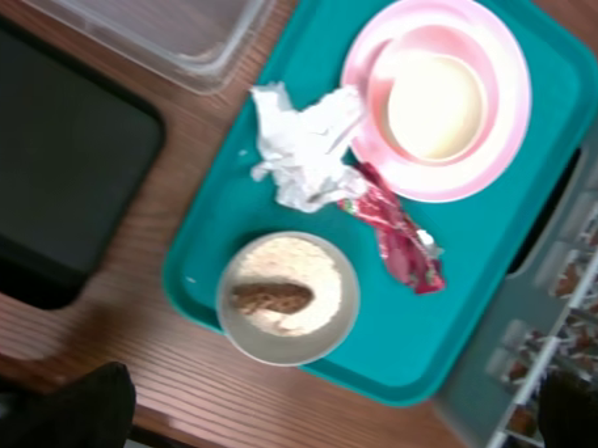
When the crinkled red wrapper is dragged toward the photo's centre, which side of it leads, right or left?
(A) left
(B) right
Answer:
(A)
If you faced the camera, which of your ears, left or right, would be nearer to the crinkled red wrapper?
(A) left
(B) right
Answer:
(A)
